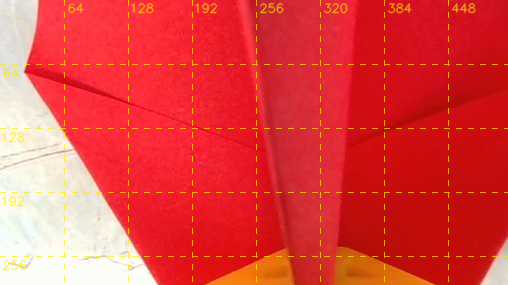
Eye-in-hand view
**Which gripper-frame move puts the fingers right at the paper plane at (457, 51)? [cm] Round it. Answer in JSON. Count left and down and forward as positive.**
{"left_cm": -2, "down_cm": -5, "forward_cm": 1}

